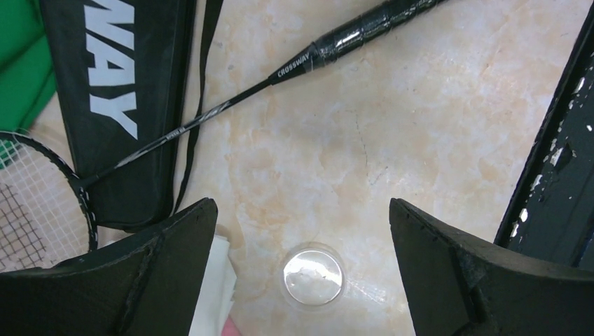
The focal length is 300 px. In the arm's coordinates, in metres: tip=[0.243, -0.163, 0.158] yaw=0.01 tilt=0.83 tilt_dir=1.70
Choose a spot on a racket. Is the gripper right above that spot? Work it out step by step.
Racket: at (48, 232)
Going straight down, the gripper lands at: (321, 181)
Error right in the picture ~ -0.285 m
Error up in the picture ~ -0.058 m
Picture right, in the arm's axes = (cos(yaw), sin(yaw)) = (cos(0.01), sin(0.01)) = (1.000, 0.010)
Picture up, in the arm's axes = (-sin(yaw), cos(yaw)) = (-0.010, 1.000)
Move = error right * picture right + error up * picture up = -0.285 * (1.000, 0.010) + (-0.058) * (-0.010, 1.000) = (-0.284, -0.061) m
Goal = tip + move = (0.243, -0.163) + (-0.284, -0.061) = (-0.041, -0.224) m
Distance to move = sqrt((-0.284)**2 + (-0.061)**2) = 0.290 m
Lined up (within 0.02 m)? 0.290 >= 0.02, so no
